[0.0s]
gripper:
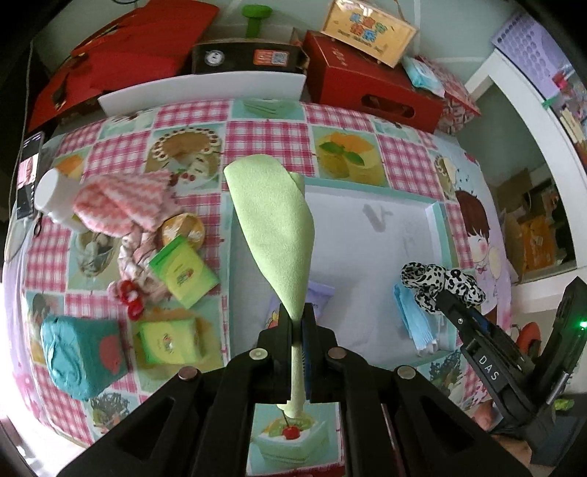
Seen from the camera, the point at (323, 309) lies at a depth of 9 inches.
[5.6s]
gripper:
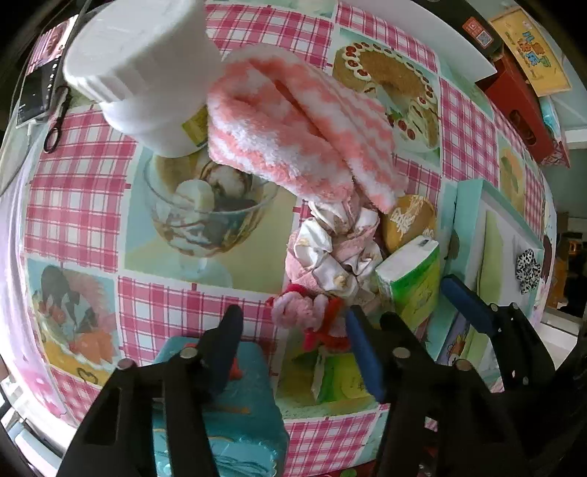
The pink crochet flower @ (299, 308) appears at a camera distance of 5 inches.
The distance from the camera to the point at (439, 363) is 7 inches.
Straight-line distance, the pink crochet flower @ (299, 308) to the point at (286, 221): 2 inches.
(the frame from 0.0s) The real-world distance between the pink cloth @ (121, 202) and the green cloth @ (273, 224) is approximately 8 inches.
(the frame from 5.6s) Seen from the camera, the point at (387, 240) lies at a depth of 6 inches.
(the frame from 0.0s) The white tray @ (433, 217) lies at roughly 12 inches from the camera.
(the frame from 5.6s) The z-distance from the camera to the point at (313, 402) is 7 inches.
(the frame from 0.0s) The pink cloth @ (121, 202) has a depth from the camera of 8 inches.
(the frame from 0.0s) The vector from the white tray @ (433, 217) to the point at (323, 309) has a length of 9 inches.
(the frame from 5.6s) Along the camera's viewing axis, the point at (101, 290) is 5 inches out.
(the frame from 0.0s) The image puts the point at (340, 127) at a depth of 13 inches.
